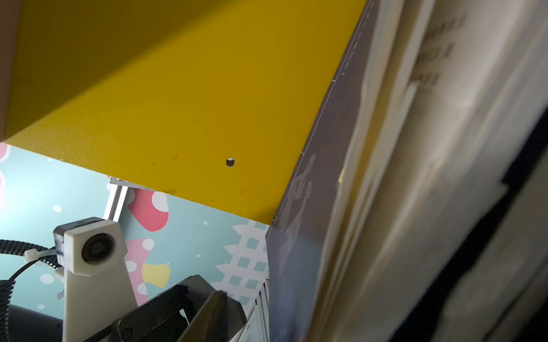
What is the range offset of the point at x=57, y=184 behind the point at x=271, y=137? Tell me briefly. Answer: 34.8 centimetres farther.
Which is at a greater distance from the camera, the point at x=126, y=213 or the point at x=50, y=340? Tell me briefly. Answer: The point at x=126, y=213 sits farther back.
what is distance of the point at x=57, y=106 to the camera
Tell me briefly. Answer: Looks like 14.3 centimetres.
